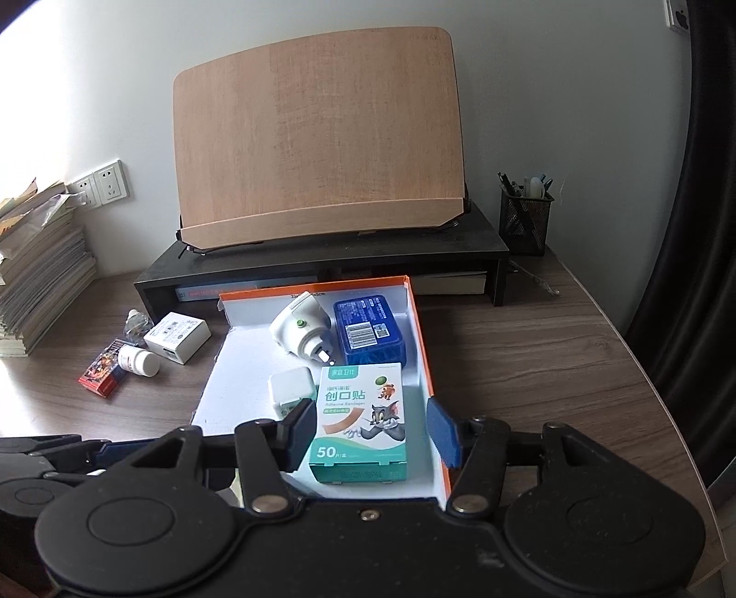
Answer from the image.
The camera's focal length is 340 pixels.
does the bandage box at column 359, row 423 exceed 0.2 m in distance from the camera yep
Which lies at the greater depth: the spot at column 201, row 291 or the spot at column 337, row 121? spot at column 201, row 291
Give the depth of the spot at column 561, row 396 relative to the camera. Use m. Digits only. 0.284
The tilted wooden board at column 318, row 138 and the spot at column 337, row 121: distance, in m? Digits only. 0.033
